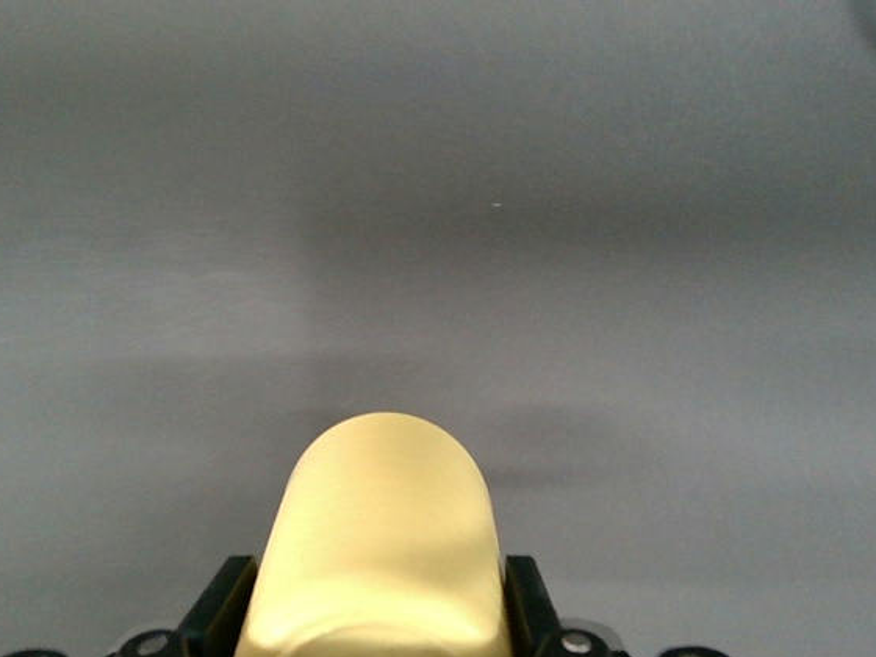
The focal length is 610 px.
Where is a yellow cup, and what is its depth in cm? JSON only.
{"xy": [374, 648], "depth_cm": 10.9}
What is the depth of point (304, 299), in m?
0.266
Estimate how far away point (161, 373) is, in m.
0.274
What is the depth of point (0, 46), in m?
0.256
